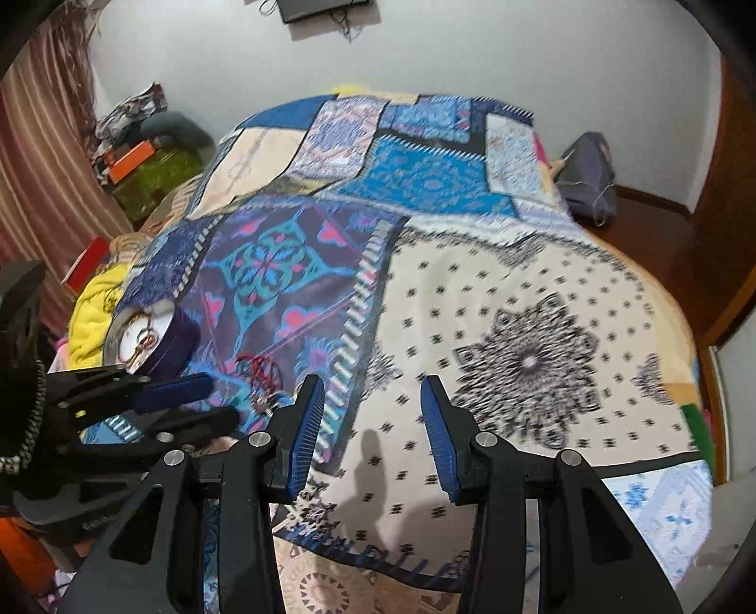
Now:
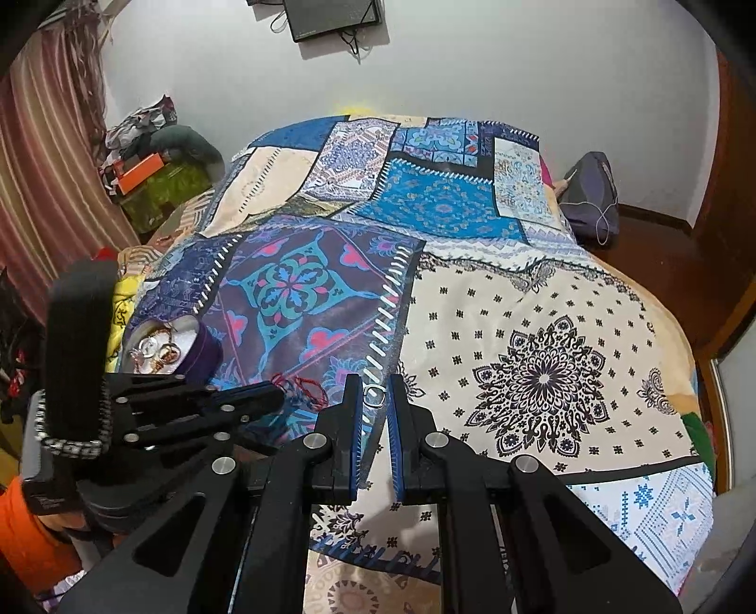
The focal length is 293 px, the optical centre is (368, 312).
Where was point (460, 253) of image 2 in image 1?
[445, 228]
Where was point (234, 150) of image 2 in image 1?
[222, 133]
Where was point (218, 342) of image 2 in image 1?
[196, 325]
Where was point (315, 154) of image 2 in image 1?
[303, 133]
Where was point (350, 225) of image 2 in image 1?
[331, 202]
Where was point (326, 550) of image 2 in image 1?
[299, 541]
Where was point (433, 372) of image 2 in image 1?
[410, 352]
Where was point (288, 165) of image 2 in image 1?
[275, 145]
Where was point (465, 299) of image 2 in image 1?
[446, 274]
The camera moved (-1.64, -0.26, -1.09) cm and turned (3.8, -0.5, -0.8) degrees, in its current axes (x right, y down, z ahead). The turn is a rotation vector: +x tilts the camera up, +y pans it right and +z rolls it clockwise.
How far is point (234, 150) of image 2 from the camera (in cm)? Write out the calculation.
In image 1: (222, 133)
Lens distortion: too large to triangulate
Estimated depth ≈ 141.2 cm
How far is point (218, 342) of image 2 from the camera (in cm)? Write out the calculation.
In image 1: (196, 325)
Lens distortion: too large to triangulate
Estimated depth ≈ 24.4 cm
